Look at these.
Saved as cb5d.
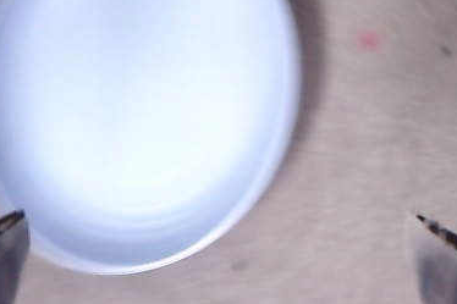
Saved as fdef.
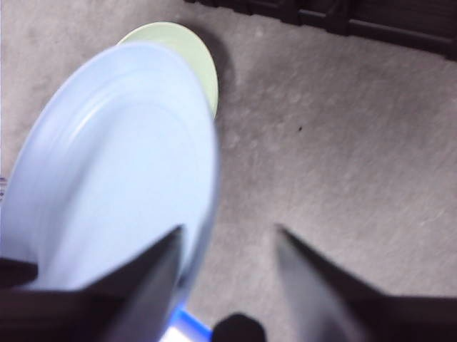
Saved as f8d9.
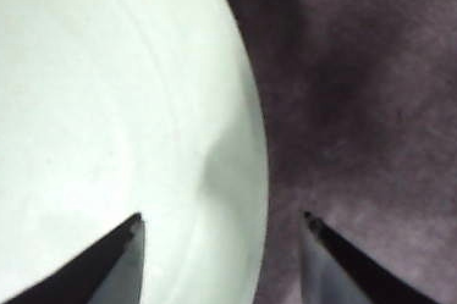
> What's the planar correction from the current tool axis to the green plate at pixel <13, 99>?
6.6 centimeters left, then 1.7 centimeters up
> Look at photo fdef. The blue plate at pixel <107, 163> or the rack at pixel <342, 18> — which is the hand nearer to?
the blue plate
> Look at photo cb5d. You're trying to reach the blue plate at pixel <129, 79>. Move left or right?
left
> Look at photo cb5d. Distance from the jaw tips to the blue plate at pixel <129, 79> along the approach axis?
20.5 centimeters
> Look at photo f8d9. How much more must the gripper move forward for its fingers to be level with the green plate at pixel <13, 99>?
5.4 centimeters
